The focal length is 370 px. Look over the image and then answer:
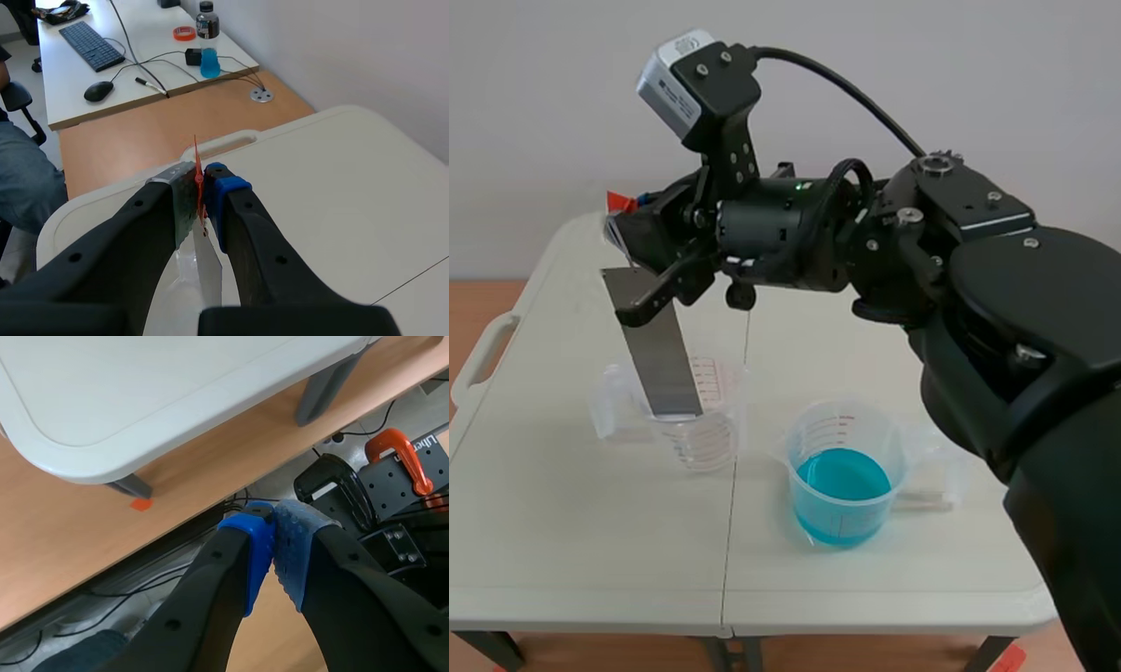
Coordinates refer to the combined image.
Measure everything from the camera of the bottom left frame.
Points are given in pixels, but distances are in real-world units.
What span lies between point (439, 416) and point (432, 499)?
39.56 inches

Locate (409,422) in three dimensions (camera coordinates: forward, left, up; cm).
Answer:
(121.4, -63.1, 27.8)

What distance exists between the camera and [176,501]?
19.05 inches

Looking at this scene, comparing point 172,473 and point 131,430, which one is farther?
point 172,473

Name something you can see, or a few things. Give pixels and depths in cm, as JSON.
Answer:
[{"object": "orange clamp", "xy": [396, 446], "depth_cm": 46.1}]

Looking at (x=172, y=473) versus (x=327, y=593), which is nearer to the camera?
(x=327, y=593)

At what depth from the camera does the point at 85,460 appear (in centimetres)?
26.1

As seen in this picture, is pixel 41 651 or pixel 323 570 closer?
pixel 323 570

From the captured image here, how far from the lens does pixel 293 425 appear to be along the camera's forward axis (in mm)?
492

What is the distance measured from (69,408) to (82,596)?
1.494 ft

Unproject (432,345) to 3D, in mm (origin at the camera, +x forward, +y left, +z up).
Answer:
(503, -296, 227)

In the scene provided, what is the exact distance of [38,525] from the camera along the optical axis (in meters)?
0.483

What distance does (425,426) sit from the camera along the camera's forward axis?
1212 mm

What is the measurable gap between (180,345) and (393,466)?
325 mm

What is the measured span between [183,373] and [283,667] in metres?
0.358

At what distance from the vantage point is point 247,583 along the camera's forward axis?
110 mm

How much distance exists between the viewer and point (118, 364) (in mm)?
267

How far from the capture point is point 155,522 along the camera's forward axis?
48.1 cm
